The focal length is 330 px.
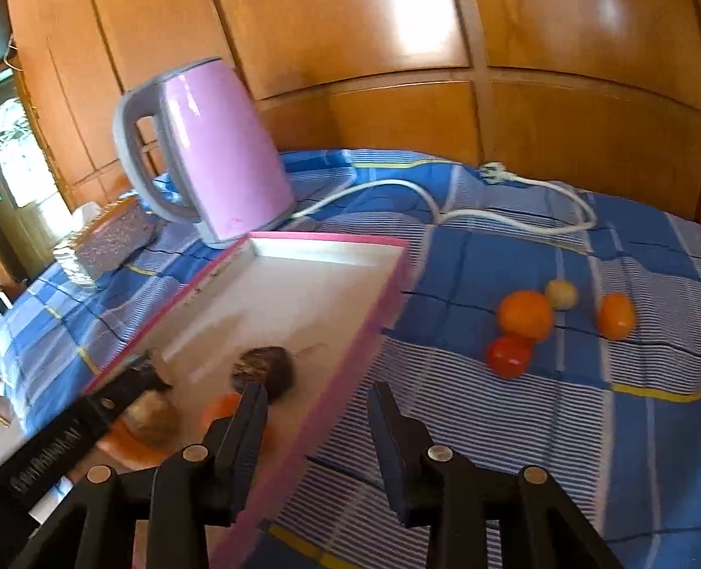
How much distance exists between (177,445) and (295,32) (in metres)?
0.550

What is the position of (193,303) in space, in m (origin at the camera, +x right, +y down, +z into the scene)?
(-0.154, 0.017, 0.298)

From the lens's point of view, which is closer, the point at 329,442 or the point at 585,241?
the point at 329,442

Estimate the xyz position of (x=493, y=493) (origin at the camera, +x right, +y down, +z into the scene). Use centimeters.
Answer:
(3.9, 5.2, 6.7)

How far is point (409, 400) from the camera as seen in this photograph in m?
0.194

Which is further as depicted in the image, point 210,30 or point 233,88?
point 210,30

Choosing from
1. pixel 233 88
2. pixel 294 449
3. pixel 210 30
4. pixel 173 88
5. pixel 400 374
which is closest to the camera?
pixel 294 449

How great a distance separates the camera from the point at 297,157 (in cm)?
52.3

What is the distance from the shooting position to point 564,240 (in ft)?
0.959

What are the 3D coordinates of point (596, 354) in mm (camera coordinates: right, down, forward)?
(184, 48, 190)

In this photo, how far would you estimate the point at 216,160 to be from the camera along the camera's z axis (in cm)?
34.3

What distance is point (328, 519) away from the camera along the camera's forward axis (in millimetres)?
138

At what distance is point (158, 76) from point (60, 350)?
37.8 centimetres

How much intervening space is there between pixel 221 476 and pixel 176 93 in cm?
38.2

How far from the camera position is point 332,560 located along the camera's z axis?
0.119 m

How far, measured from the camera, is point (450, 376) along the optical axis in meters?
0.204

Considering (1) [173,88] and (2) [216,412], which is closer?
(2) [216,412]

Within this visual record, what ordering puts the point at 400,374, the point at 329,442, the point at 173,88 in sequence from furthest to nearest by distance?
the point at 173,88
the point at 400,374
the point at 329,442

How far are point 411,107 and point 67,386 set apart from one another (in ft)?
1.858

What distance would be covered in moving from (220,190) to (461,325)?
302 mm

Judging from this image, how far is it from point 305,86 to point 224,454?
532 millimetres

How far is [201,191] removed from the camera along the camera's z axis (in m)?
0.355

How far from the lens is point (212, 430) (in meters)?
0.084
